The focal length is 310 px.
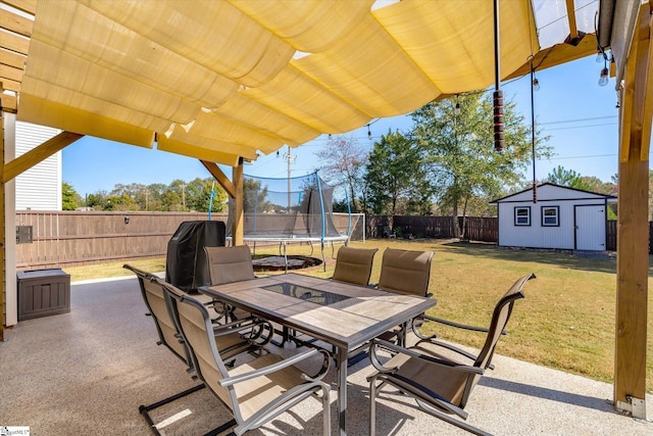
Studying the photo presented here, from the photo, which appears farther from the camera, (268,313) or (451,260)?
(451,260)

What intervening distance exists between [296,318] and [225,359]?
0.60 m

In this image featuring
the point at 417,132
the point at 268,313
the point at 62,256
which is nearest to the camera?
the point at 268,313

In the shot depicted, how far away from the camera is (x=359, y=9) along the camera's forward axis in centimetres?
162

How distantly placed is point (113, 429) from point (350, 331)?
1625 mm

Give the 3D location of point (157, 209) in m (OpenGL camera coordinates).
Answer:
(-12.01, 0.58, -21.95)

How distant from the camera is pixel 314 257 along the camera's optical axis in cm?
975

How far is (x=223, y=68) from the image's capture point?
2.00 metres

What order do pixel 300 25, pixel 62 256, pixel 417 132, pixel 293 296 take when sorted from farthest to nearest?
pixel 417 132 > pixel 62 256 > pixel 293 296 > pixel 300 25

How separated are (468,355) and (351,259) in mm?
1723

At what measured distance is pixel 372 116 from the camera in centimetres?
321

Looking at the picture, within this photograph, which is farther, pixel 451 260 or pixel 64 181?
pixel 64 181

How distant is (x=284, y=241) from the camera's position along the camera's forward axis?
758cm

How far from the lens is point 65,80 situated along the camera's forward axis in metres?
2.28

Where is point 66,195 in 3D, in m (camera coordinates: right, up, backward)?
(-14.28, 1.23, -16.97)

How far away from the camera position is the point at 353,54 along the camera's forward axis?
6.98 feet

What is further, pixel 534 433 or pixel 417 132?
pixel 417 132

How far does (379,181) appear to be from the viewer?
1995 cm

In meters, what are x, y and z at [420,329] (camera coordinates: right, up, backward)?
(1.13, -1.33, -3.68)

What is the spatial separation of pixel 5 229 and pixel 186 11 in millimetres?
3723

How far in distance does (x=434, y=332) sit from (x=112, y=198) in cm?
2448

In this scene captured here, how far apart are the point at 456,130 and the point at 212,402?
17.4 m

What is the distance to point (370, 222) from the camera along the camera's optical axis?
17547mm
